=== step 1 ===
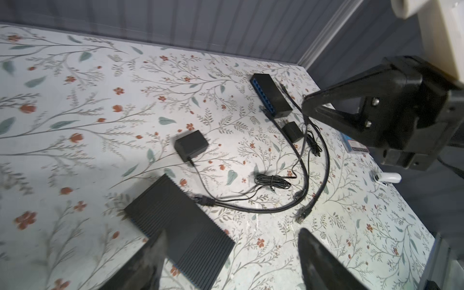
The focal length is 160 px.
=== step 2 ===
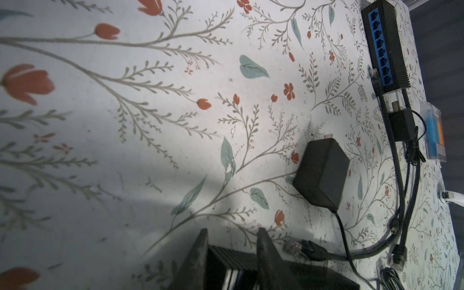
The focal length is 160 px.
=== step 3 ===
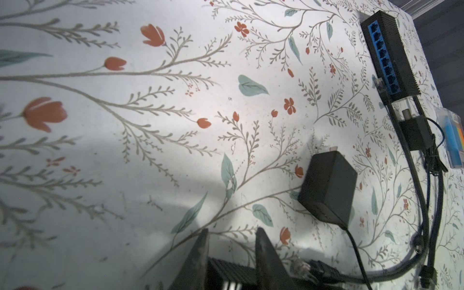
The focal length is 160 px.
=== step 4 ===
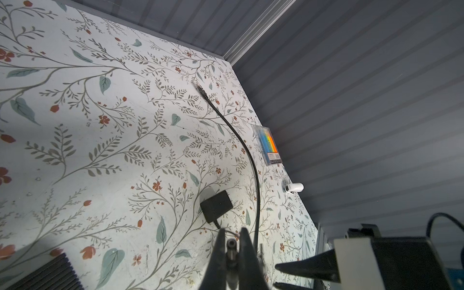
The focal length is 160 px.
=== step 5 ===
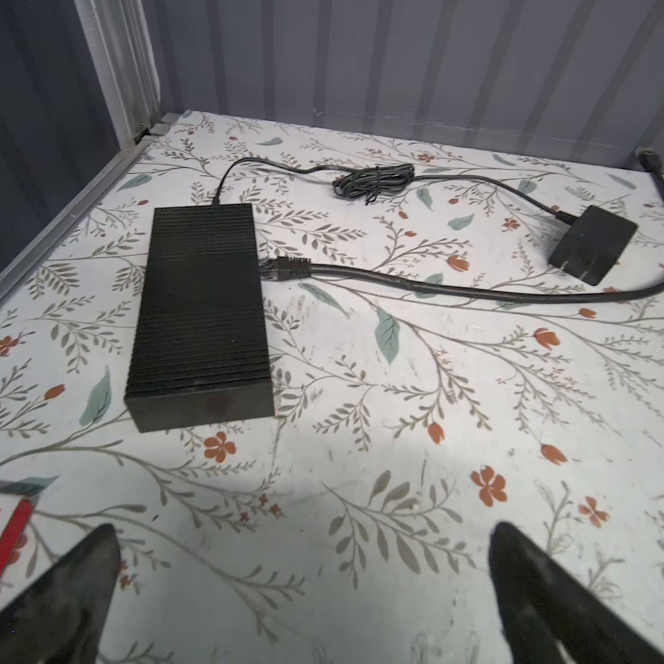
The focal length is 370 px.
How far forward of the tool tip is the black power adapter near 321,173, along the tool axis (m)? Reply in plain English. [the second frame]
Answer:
0.047 m along the approach axis.
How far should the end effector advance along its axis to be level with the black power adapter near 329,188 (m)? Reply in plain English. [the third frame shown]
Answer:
I'd say 0.039 m.
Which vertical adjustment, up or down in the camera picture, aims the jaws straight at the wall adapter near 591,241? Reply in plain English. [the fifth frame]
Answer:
I'd say up.
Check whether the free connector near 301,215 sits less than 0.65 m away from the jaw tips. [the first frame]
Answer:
Yes.
